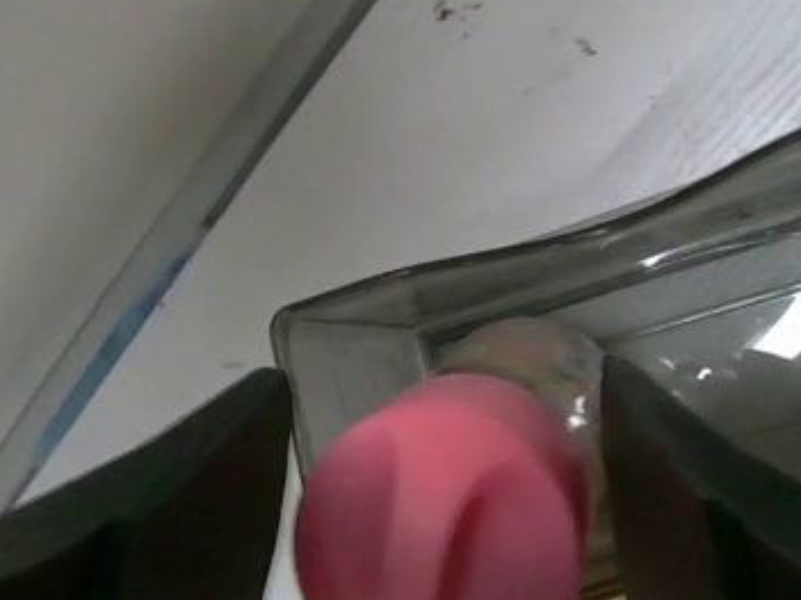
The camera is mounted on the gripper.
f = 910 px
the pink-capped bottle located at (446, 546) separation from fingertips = 41 mm.
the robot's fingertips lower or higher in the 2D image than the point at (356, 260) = Lower.
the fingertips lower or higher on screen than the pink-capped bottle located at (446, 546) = Higher.
